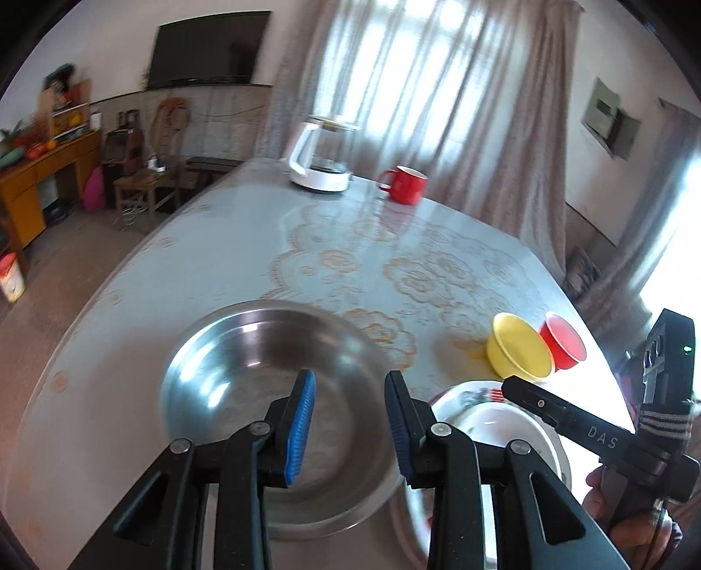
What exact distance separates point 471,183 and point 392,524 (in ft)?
6.070

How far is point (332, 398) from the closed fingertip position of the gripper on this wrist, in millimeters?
105

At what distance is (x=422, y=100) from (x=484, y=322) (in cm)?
160.9

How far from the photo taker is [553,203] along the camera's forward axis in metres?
1.429

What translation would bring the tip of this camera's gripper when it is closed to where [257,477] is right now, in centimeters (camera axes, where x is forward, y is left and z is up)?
(-7.3, 2.3, -1.0)

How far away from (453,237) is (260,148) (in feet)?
5.090

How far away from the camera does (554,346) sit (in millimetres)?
314

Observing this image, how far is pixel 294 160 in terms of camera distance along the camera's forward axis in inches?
18.57

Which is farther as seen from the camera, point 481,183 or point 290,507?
point 481,183

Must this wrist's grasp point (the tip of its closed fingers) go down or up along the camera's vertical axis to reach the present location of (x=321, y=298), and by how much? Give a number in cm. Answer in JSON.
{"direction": "up", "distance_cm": 4.4}

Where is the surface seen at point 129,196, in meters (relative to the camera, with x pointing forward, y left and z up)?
(1.419, 1.676, 0.839)

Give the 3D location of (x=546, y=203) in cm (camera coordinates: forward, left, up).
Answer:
(143.4, -141.0, 73.2)

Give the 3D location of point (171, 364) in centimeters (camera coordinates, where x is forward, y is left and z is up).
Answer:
(14.6, 11.5, -3.8)

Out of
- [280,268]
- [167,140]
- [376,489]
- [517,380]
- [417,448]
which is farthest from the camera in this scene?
[167,140]

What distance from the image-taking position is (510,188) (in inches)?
55.81

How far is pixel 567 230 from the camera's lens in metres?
1.851

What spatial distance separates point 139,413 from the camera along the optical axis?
156 millimetres

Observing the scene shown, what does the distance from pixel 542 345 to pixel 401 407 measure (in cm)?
34.4

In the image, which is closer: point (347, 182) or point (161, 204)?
point (347, 182)

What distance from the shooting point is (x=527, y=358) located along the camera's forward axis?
0.323 metres

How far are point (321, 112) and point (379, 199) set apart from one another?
1.263m

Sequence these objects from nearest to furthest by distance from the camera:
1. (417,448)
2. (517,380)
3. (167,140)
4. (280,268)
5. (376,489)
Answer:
(417,448)
(376,489)
(517,380)
(280,268)
(167,140)

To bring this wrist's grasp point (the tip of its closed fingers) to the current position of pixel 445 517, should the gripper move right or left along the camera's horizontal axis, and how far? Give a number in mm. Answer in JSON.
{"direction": "right", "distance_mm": 22}

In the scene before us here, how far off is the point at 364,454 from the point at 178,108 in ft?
7.447

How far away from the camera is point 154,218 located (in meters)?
1.425

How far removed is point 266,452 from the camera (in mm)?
69

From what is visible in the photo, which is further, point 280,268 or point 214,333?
point 280,268
